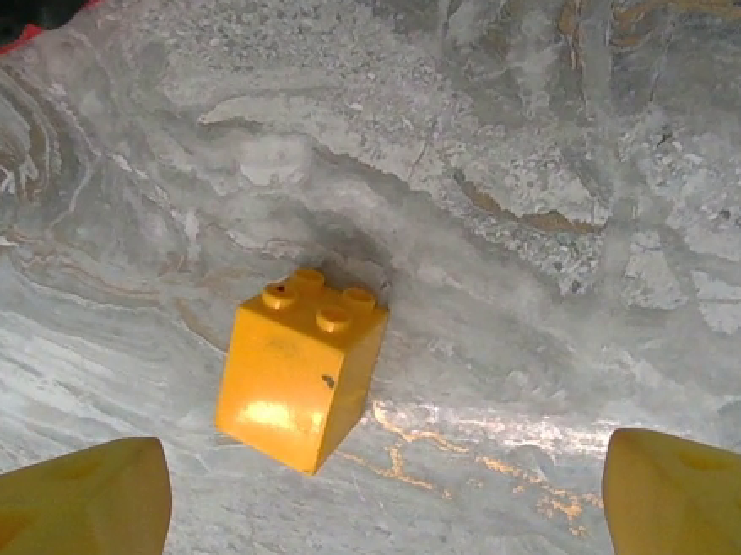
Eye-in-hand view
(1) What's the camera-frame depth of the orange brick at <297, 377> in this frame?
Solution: The orange brick at <297, 377> sits about 16.6 cm away.
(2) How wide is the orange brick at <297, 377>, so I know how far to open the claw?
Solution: About 4.1 cm.
